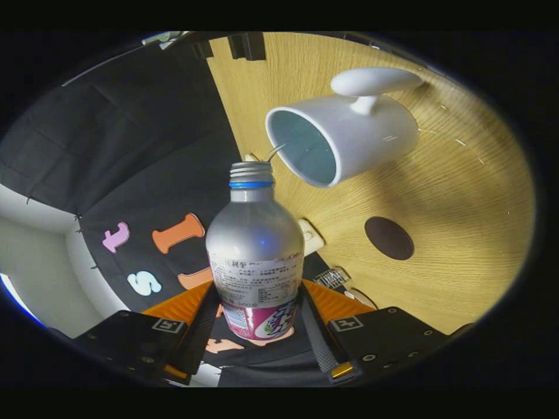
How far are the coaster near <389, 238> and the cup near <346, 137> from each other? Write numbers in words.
seventeen centimetres
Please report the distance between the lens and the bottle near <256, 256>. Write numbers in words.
ten centimetres
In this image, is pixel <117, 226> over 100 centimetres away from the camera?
no
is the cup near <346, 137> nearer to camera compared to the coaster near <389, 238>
yes
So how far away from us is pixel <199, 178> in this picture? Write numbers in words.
seventy centimetres
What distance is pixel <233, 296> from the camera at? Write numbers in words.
ten centimetres
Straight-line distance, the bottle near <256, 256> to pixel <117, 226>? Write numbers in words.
ninety-one centimetres
